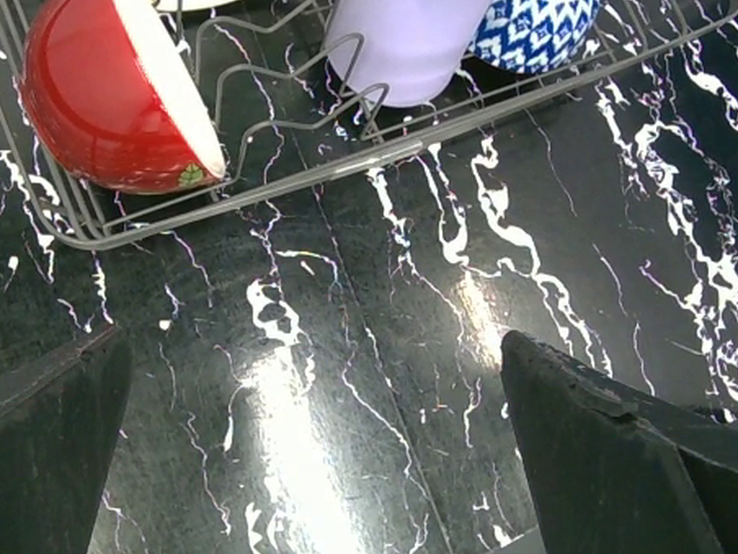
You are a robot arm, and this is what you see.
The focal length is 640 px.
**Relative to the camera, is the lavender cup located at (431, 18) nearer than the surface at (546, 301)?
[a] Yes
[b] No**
a

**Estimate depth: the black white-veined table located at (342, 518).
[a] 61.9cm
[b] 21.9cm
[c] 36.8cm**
c

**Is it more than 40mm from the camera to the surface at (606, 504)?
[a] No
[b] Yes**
b

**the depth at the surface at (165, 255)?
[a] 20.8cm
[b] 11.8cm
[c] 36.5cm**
c

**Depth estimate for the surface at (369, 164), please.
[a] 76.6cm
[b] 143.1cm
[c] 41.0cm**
c

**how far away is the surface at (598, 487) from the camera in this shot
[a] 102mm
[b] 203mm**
a

